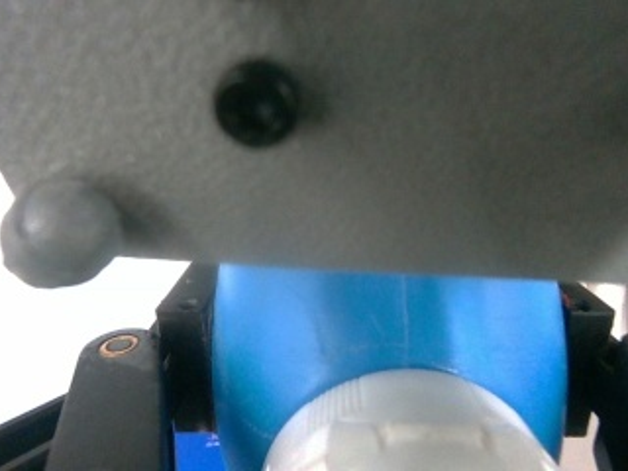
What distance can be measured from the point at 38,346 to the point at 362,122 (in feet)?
1.071

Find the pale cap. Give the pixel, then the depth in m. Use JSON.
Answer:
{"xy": [411, 432], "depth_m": 0.053}

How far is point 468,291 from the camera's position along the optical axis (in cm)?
6.7

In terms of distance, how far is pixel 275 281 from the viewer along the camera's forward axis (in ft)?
0.229

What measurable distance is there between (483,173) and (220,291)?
0.050 m

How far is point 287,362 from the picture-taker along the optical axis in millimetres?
68

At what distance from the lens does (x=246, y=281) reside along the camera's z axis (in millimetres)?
72

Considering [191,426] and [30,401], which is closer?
[191,426]

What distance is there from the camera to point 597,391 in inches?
2.97

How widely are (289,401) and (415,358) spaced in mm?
21

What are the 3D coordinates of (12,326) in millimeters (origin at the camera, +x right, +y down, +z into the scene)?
(-204, 62, 290)

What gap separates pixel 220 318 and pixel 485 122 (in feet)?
0.179

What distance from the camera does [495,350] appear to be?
0.220ft

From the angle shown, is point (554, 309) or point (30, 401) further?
point (30, 401)

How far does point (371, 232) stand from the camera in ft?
0.173

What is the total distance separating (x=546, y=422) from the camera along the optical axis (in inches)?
2.73

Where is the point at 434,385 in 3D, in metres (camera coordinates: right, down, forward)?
(0.017, 0.021, 0.060)

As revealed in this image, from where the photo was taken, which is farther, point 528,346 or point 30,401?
point 30,401
